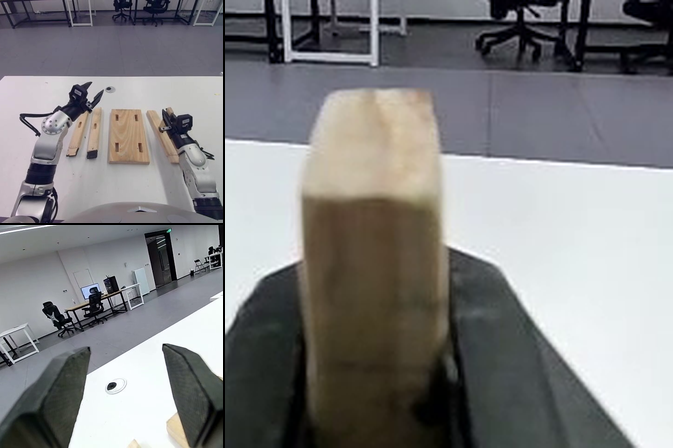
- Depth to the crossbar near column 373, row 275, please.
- 6.1 cm.
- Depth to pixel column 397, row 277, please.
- 6.1 cm.
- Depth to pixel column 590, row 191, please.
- 36.5 cm.
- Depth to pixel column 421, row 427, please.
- 6.6 cm.
